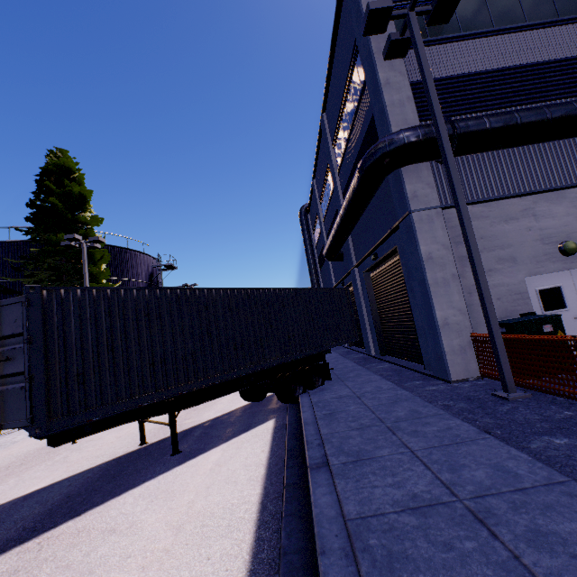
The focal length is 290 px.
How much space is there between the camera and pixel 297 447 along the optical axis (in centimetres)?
562

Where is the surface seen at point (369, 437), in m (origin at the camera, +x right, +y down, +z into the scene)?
(1.41, 2.61, 5.04)

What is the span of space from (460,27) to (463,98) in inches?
111

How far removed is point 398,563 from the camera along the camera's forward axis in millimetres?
2430

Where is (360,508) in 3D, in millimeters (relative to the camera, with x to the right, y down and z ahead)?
(797, 2452, 3209)

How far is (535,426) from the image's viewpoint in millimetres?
4727

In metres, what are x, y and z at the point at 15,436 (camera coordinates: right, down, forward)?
(-10.46, 5.69, 11.06)

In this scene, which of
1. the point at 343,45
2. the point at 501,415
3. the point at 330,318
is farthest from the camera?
the point at 343,45

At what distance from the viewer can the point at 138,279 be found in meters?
27.8

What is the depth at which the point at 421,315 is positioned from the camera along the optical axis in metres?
9.11

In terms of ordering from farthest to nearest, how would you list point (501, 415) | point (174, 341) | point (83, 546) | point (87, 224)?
point (87, 224) > point (174, 341) > point (501, 415) > point (83, 546)

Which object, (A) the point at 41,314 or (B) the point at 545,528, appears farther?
(A) the point at 41,314

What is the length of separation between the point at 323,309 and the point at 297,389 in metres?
3.37

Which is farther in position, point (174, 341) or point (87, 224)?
point (87, 224)

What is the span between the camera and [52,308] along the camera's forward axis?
5.07 meters

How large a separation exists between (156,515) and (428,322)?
7.97 meters

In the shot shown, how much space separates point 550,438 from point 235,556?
4663mm

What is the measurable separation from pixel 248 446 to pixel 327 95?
1819 cm

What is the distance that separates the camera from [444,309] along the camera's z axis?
8312 mm

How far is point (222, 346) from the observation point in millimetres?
7508

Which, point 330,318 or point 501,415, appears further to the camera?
point 330,318

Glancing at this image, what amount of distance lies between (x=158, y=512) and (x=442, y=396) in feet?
21.0

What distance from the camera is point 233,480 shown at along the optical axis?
488 centimetres
